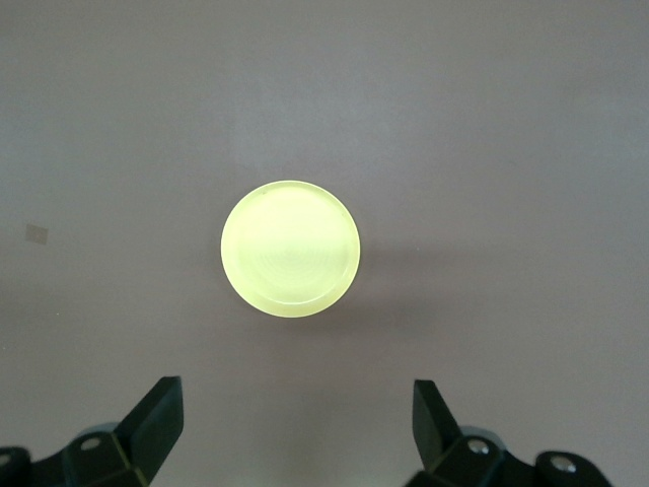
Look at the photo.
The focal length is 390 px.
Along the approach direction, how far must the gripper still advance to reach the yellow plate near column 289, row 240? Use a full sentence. The gripper's remaining advance to be level with the yellow plate near column 289, row 240 is 379mm.
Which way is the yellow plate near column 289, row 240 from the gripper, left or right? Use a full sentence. In the photo, the yellow plate near column 289, row 240 is found to the left of the gripper.
